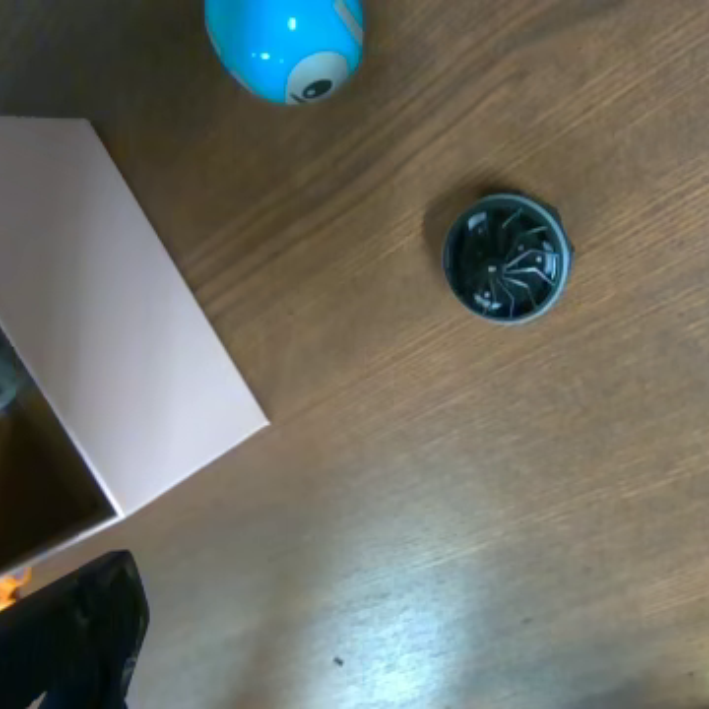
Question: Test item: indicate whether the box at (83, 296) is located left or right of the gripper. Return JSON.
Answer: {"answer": "left"}

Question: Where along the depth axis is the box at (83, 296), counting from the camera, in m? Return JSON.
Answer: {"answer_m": 0.284}

